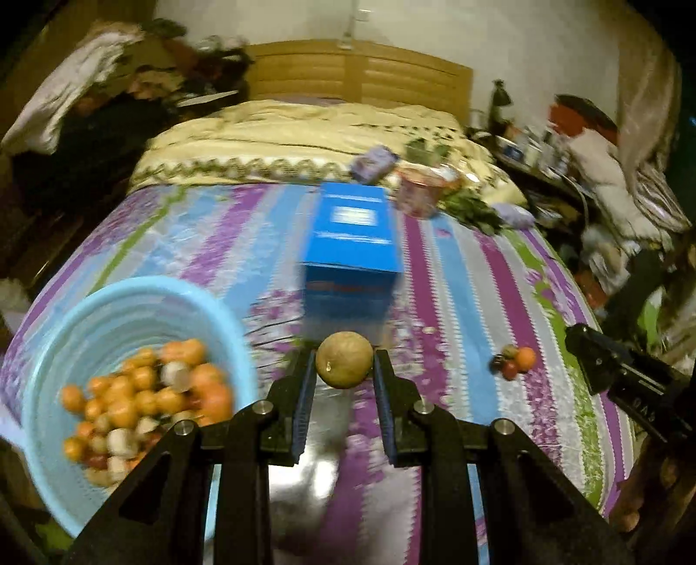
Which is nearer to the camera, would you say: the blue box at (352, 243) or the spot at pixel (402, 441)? The spot at pixel (402, 441)
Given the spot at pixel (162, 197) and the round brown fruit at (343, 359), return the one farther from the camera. The spot at pixel (162, 197)
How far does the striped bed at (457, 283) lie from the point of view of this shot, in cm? Around 48.7 centimetres
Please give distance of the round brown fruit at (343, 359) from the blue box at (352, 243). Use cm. Around 13.8 centimetres
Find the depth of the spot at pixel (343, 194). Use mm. Around 298 millimetres
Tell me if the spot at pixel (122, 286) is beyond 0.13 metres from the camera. Yep
